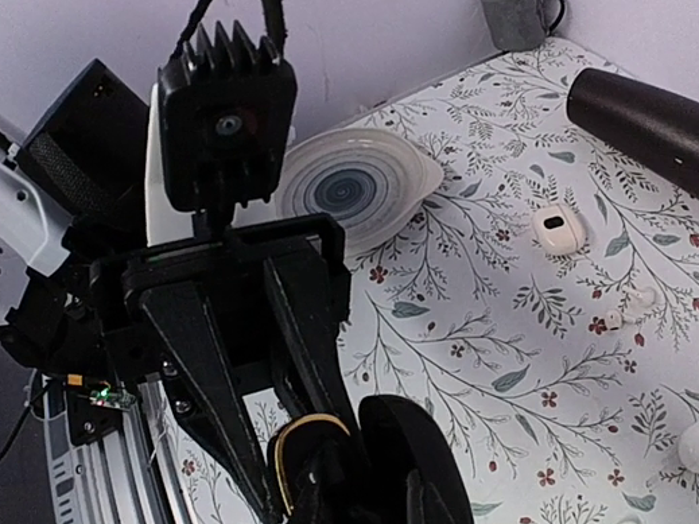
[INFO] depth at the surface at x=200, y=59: 10.1 cm
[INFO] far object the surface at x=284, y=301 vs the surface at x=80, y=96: the surface at x=80, y=96
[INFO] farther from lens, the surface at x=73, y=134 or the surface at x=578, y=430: the surface at x=578, y=430
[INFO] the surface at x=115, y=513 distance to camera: 34.8 cm
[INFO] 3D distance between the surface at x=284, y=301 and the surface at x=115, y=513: 35.9 cm
